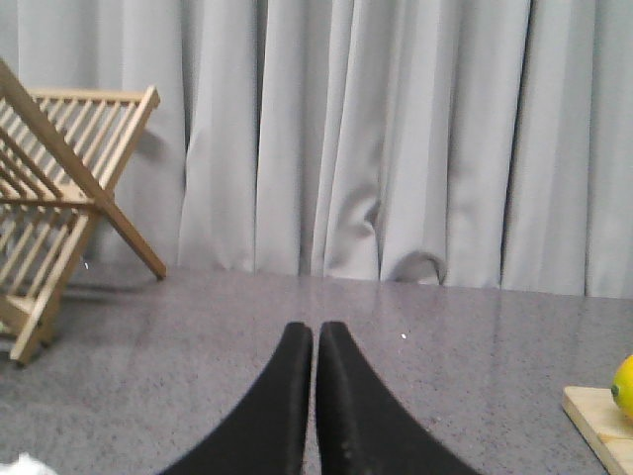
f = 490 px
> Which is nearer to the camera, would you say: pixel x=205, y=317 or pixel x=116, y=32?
pixel x=205, y=317
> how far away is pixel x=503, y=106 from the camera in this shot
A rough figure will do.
69 centimeters
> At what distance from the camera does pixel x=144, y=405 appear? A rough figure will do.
39 centimeters
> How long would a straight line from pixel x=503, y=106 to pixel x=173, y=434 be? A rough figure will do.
58 centimeters
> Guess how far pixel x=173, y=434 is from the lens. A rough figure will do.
36 centimeters
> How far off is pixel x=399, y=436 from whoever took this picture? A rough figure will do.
7 centimeters
